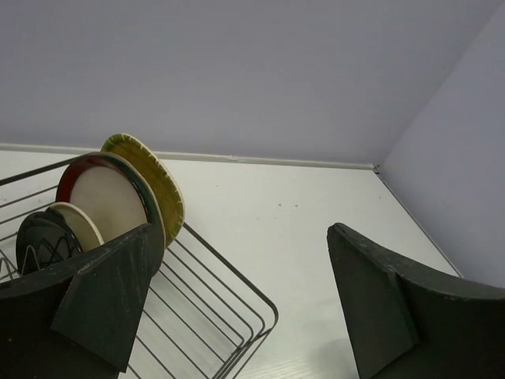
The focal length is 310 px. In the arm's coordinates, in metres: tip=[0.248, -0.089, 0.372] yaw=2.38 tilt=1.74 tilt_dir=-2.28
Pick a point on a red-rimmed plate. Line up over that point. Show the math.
Red-rimmed plate: at (106, 193)
Going straight down, the gripper lands: below the picture
Offset right in the picture ~ -0.137 m
Offset up in the picture ~ 0.216 m
Picture right, in the arm's axes = (cos(yaw), sin(yaw)) = (cos(2.38), sin(2.38)) = (-0.724, 0.690)
Picture up, in the arm's axes = (-sin(yaw), cos(yaw)) = (-0.690, -0.724)
Move = offset right * picture right + offset up * picture up = -0.137 * (-0.724, 0.690) + 0.216 * (-0.690, -0.724) = (-0.050, -0.251) m
Target = tip + move = (0.248, -0.089) + (-0.050, -0.251) = (0.198, -0.340) m
Distance to move = sqrt((-0.050)**2 + (-0.251)**2) = 0.256 m
Lined up to begin with (within 0.02 m)? 0.256 >= 0.02, so no
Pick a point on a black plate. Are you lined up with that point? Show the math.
Black plate: at (39, 241)
Going straight down, the gripper lands: below the picture
Offset right in the picture ~ -0.199 m
Offset up in the picture ~ 0.155 m
Picture right, in the arm's axes = (cos(yaw), sin(yaw)) = (cos(2.38), sin(2.38)) = (-0.724, 0.690)
Picture up, in the arm's axes = (-sin(yaw), cos(yaw)) = (-0.690, -0.724)
Move = offset right * picture right + offset up * picture up = -0.199 * (-0.724, 0.690) + 0.155 * (-0.690, -0.724) = (0.037, -0.250) m
Target = tip + move = (0.248, -0.089) + (0.037, -0.250) = (0.285, -0.339) m
Distance to move = sqrt(0.037**2 + (-0.250)**2) = 0.253 m
Lined up (within 0.02 m)? 0.253 >= 0.02, so no
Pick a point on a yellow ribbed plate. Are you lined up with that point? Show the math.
Yellow ribbed plate: at (150, 170)
Going straight down, the gripper lands: below the picture
Offset right in the picture ~ -0.083 m
Offset up in the picture ~ 0.218 m
Picture right, in the arm's axes = (cos(yaw), sin(yaw)) = (cos(2.38), sin(2.38)) = (-0.724, 0.690)
Picture up, in the arm's axes = (-sin(yaw), cos(yaw)) = (-0.690, -0.724)
Move = offset right * picture right + offset up * picture up = -0.083 * (-0.724, 0.690) + 0.218 * (-0.690, -0.724) = (-0.090, -0.215) m
Target = tip + move = (0.248, -0.089) + (-0.090, -0.215) = (0.158, -0.304) m
Distance to move = sqrt((-0.090)**2 + (-0.215)**2) = 0.233 m
Lined up (within 0.02 m)? 0.233 >= 0.02, so no
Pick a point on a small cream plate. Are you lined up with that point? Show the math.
Small cream plate: at (76, 225)
Going straight down, the gripper lands: below the picture
Offset right in the picture ~ -0.157 m
Offset up in the picture ~ 0.169 m
Picture right, in the arm's axes = (cos(yaw), sin(yaw)) = (cos(2.38), sin(2.38)) = (-0.724, 0.690)
Picture up, in the arm's axes = (-sin(yaw), cos(yaw)) = (-0.690, -0.724)
Move = offset right * picture right + offset up * picture up = -0.157 * (-0.724, 0.690) + 0.169 * (-0.690, -0.724) = (-0.003, -0.231) m
Target = tip + move = (0.248, -0.089) + (-0.003, -0.231) = (0.245, -0.320) m
Distance to move = sqrt((-0.003)**2 + (-0.231)**2) = 0.231 m
Lined up (within 0.02 m)? 0.231 >= 0.02, so no
